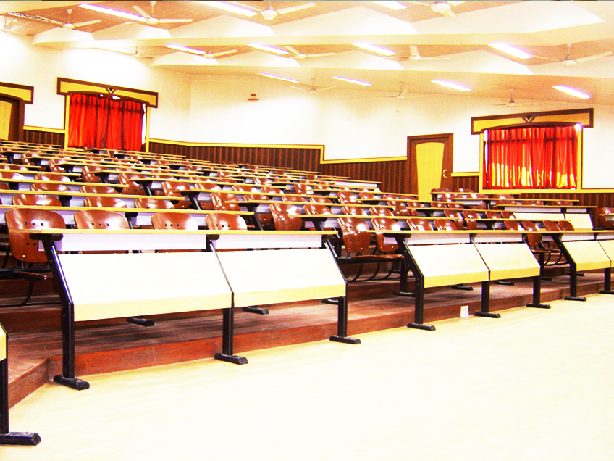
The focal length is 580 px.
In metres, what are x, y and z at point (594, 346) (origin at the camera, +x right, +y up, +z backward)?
(1.49, -0.60, -3.05)

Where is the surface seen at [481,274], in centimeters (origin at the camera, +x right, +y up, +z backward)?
(112, -28, -376)

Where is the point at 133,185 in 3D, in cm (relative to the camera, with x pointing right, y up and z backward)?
(-152, 39, -507)

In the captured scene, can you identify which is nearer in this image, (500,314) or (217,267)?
(217,267)

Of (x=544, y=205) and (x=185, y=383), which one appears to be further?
(x=544, y=205)

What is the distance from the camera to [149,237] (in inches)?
96.4

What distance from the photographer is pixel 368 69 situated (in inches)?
373

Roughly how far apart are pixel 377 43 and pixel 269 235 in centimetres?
557

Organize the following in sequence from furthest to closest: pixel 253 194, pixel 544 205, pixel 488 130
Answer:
1. pixel 488 130
2. pixel 544 205
3. pixel 253 194

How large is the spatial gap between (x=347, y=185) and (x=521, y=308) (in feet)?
16.0

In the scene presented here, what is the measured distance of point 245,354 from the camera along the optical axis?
2635 millimetres

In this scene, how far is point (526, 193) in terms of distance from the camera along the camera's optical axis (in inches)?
412

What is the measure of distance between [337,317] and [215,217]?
87cm

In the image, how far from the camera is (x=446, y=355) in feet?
9.01

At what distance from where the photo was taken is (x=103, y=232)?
7.34 ft

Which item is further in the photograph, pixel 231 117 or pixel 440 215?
pixel 231 117

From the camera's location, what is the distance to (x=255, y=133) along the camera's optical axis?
497 inches

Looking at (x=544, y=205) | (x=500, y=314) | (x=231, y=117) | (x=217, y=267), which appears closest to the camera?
(x=217, y=267)

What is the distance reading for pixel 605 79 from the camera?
7724 mm

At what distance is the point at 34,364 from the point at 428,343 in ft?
6.13

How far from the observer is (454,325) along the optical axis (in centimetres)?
358

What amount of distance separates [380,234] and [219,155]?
9.27 meters

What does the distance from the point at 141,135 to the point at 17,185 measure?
8501 millimetres
